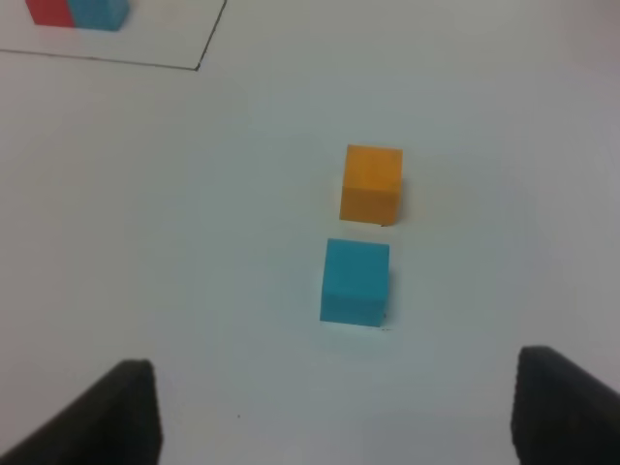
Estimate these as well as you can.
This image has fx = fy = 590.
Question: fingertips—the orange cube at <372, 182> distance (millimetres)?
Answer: Around 303 millimetres

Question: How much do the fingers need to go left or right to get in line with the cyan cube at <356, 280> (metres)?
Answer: Right: 0.032 metres

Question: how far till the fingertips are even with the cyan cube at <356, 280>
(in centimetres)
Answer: Around 22.6 centimetres

